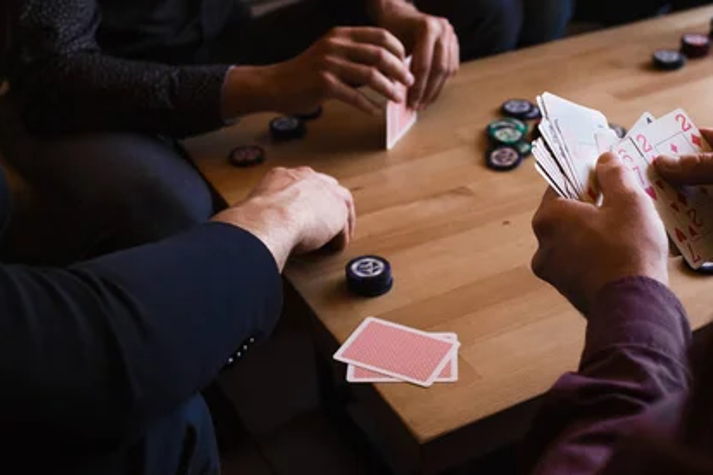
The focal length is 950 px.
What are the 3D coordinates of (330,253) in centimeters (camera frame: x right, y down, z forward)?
(-3, 2, 129)

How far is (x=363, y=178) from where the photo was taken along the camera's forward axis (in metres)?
1.48

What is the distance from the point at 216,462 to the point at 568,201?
544mm

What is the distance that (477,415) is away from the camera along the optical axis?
100 centimetres

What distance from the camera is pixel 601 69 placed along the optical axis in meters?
1.77

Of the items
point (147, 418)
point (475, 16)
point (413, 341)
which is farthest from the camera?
point (475, 16)

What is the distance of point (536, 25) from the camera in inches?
88.4

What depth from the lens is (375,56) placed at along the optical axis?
1504 mm

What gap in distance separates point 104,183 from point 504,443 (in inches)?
31.9

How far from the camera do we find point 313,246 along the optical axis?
1.22 metres

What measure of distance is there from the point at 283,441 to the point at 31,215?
2.05 feet

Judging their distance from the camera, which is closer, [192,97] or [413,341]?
[413,341]

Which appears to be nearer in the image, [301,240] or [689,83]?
[301,240]

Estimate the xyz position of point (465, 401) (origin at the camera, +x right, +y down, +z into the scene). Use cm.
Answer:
(12, 18, 101)

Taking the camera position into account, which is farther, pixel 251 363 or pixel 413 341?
pixel 251 363

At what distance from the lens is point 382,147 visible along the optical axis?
5.13ft

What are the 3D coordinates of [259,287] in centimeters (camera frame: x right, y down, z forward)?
(-11, 5, 104)

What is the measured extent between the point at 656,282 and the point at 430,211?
1.82 ft

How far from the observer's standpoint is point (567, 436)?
0.79 metres

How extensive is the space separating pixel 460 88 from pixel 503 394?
2.79ft

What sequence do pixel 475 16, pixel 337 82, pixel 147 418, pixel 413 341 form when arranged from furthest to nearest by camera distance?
pixel 475 16 → pixel 337 82 → pixel 413 341 → pixel 147 418

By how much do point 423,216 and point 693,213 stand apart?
1.36 ft

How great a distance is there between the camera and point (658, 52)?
5.87 ft
